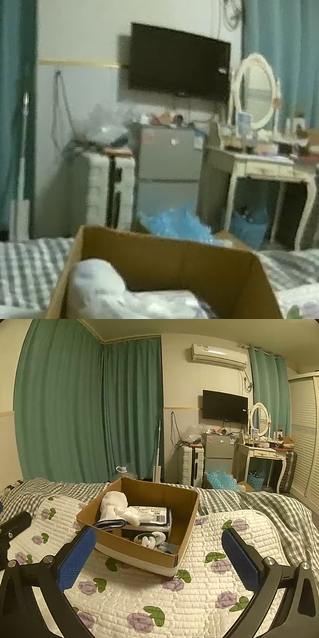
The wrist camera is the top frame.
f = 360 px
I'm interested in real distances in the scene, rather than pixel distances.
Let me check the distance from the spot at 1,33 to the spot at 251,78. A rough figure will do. Approximately 163 centimeters.
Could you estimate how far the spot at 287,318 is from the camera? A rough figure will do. Estimated at 43 centimeters.
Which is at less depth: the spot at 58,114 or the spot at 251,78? The spot at 58,114 is in front.
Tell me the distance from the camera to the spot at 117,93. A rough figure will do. About 217 centimeters from the camera.
